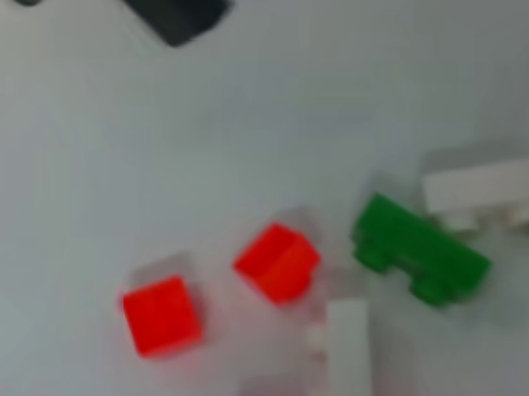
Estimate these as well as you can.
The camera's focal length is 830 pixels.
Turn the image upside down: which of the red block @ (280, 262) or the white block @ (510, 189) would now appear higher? The red block
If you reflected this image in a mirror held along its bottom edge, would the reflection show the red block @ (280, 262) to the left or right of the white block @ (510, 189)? Left
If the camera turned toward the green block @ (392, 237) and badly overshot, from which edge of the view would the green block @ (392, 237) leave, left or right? Left
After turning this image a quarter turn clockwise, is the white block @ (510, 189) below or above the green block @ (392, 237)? Below
